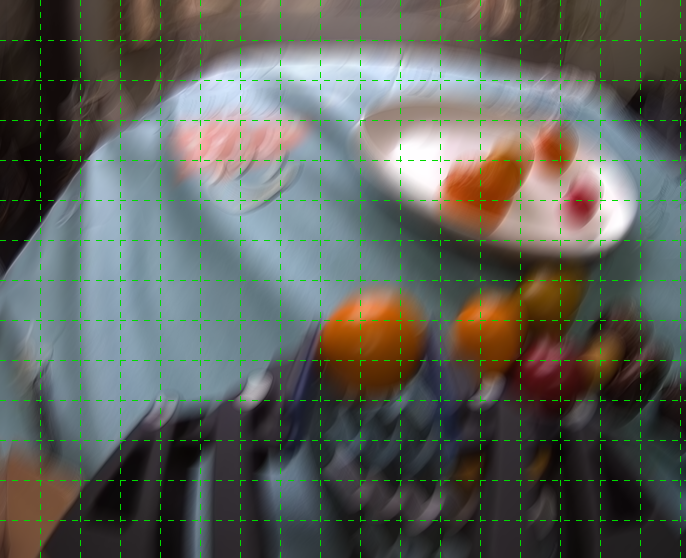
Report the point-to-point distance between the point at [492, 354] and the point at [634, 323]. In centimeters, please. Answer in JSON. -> {"estimate_cm": 11.0}
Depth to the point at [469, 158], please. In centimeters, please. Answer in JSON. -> {"estimate_cm": 26.3}
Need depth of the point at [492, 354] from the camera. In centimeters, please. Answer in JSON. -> {"estimate_cm": 12.9}
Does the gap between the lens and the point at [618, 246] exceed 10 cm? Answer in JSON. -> {"estimate": true}
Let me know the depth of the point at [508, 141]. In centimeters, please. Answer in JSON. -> {"estimate_cm": 28.9}
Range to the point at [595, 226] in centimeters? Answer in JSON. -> {"estimate_cm": 19.8}
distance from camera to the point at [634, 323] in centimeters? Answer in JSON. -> {"estimate_cm": 13.2}
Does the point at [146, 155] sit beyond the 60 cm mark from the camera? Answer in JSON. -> {"estimate": false}
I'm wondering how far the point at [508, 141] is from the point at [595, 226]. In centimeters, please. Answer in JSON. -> {"estimate_cm": 14.5}
